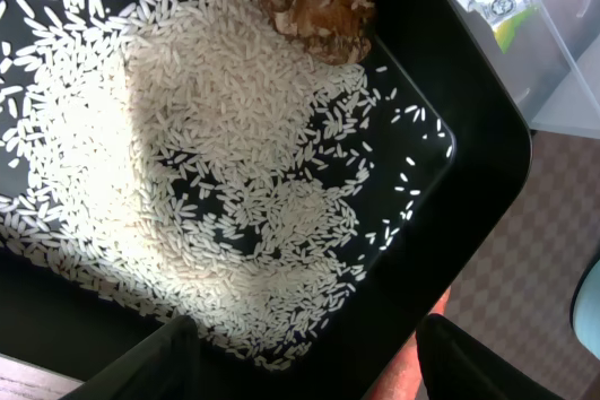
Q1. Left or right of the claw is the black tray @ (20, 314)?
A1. left

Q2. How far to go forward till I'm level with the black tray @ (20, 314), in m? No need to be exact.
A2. 0.02 m

